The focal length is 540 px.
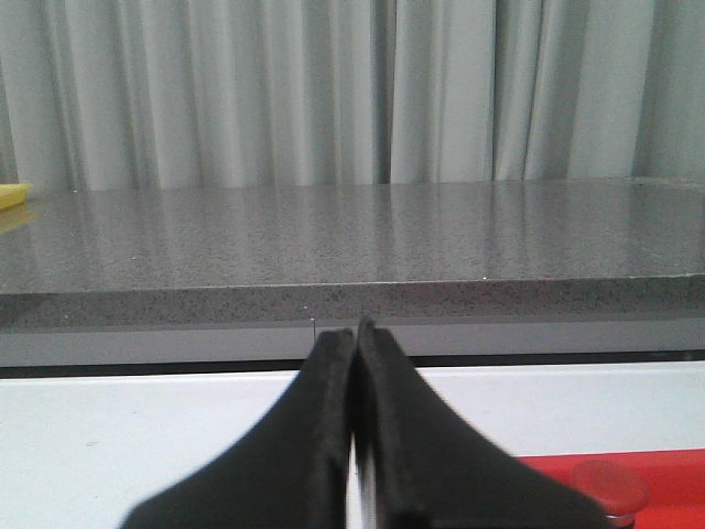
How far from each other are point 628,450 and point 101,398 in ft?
1.56

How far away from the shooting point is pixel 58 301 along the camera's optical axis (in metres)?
0.55

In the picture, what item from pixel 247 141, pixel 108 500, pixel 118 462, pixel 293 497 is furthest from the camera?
pixel 247 141

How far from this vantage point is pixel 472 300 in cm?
55.2

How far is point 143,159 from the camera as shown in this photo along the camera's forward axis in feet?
3.71

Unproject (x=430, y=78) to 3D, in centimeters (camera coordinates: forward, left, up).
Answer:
(102.1, -14.5, 30.4)

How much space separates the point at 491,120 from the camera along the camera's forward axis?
3.409ft

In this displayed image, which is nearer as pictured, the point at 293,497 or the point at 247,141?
the point at 293,497

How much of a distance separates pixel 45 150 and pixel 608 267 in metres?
1.04

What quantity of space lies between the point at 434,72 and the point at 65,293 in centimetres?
73.8

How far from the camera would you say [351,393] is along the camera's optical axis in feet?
0.34

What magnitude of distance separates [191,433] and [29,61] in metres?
0.89

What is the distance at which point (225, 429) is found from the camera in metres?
0.48

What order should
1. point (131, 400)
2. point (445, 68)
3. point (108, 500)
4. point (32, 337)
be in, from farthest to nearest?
point (445, 68) > point (32, 337) > point (131, 400) > point (108, 500)

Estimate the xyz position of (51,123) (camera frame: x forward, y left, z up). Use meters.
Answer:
(1.077, 0.597, 0.229)

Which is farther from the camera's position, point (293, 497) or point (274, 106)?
point (274, 106)

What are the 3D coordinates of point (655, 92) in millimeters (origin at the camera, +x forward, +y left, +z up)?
(1024, -569, 278)

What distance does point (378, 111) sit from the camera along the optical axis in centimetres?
105.2

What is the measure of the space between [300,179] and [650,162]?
69.0cm

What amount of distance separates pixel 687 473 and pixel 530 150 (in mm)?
779

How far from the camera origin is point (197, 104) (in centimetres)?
108.0

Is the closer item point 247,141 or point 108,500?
point 108,500

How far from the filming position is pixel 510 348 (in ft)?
1.89
